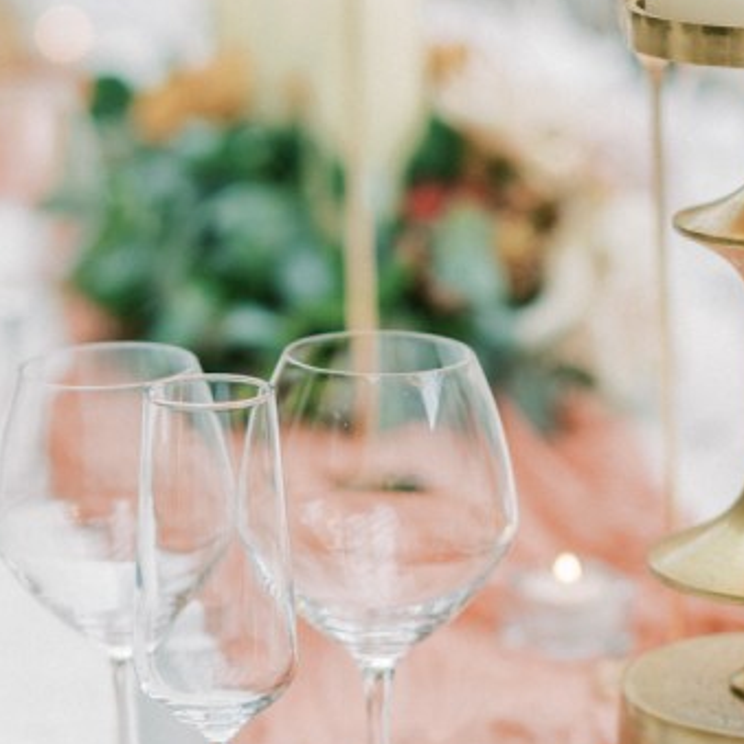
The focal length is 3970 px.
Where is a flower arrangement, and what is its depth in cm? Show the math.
Location: (273, 235)
Endpoints: (80, 194), (593, 271)
Size in pixels = √((593 − 80)² + (271 − 194)²) = 519 px
Real size ≈ 25.9 cm
Distance from the camera = focal length × real size ÷ size in pixels = 3970 × 25.9 ÷ 519 = 198.1 cm
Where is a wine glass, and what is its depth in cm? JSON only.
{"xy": [218, 652], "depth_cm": 134.2}
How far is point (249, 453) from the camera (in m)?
1.338
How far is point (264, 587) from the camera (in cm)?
133.8
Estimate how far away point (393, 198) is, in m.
2.010
